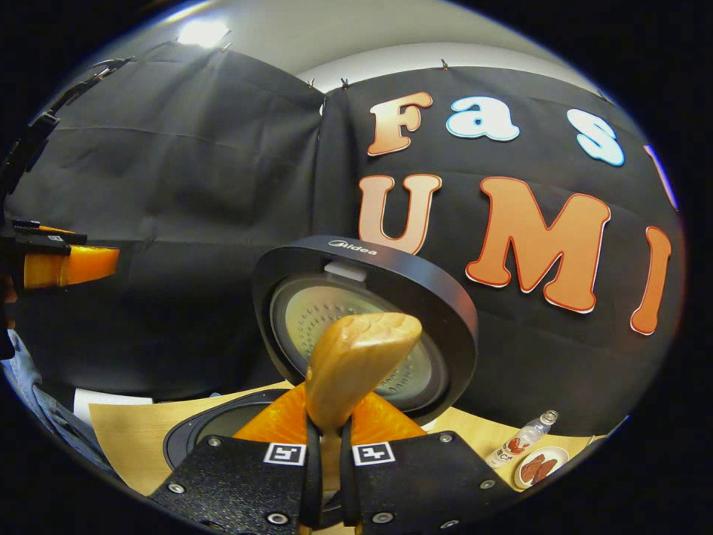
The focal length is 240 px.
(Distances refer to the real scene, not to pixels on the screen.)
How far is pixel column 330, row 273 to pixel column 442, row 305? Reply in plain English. About 2.9 inches apart.
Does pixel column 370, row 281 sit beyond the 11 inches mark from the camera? No
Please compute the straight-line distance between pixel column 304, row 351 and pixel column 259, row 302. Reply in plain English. roughly 3.1 inches
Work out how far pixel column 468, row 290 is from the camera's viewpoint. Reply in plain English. Around 22.4 inches.
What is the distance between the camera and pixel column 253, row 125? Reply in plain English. It's roughly 27.5 inches from the lens.
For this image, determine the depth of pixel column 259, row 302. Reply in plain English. Close to 8.4 inches.
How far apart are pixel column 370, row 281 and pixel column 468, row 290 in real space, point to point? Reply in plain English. Approximately 20.5 inches.
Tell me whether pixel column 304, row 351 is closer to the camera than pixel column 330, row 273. No
